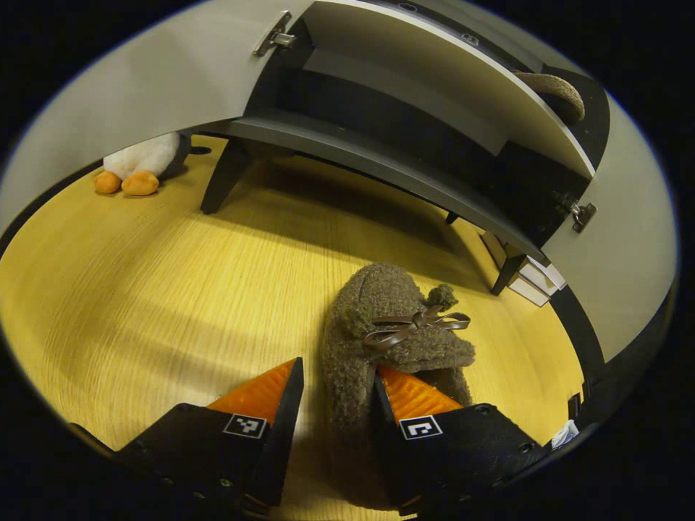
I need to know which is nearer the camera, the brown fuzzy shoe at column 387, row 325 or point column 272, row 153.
The brown fuzzy shoe at column 387, row 325
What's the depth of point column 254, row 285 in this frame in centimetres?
18.2 centimetres
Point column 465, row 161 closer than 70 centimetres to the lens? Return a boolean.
True
